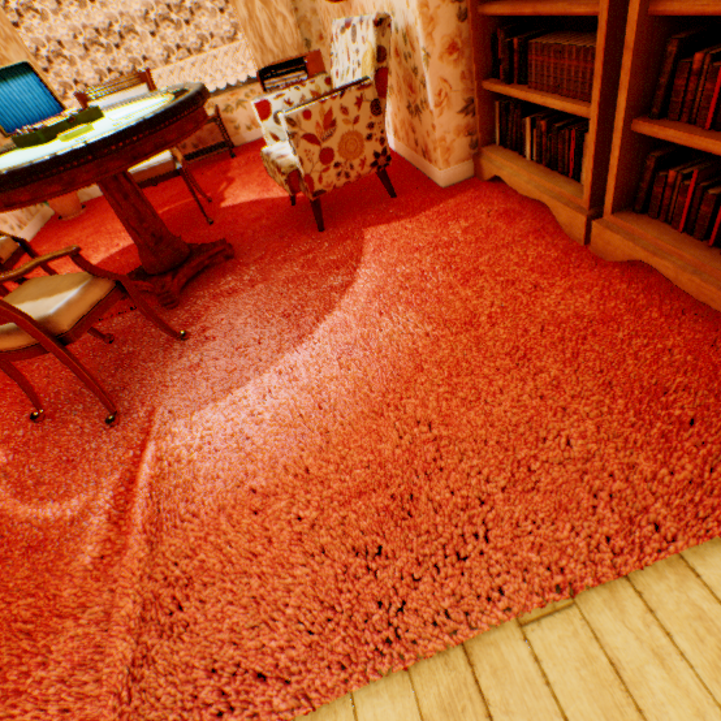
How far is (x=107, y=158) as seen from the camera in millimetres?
2182

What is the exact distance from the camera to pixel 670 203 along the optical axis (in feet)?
5.87

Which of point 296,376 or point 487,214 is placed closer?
point 296,376

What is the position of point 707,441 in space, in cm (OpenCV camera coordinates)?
(119, 28, 138)

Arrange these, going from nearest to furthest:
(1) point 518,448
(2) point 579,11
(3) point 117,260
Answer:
(1) point 518,448 → (2) point 579,11 → (3) point 117,260

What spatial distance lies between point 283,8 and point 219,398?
18.2 feet

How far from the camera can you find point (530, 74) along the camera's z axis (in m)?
2.34

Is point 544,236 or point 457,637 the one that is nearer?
point 457,637

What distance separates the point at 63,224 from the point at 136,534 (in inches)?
216

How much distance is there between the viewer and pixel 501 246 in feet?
8.19

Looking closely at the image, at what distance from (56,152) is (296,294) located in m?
1.38

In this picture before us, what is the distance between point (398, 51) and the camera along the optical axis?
3128 mm

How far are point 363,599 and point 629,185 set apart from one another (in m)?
2.15

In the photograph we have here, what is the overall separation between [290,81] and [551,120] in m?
3.13

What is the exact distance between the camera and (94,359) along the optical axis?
112 inches

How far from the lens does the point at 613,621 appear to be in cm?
113

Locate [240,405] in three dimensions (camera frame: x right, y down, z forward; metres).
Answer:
(-0.61, 0.23, 2.17)

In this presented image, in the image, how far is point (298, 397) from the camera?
6.81 feet

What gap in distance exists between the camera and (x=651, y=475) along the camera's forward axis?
1360 millimetres

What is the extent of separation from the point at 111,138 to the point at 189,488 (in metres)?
1.75

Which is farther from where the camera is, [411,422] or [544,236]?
[544,236]

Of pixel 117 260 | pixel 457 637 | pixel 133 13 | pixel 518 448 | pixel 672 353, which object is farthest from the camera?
pixel 133 13

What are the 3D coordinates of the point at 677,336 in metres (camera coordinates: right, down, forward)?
(1.33, -0.10, 1.69)
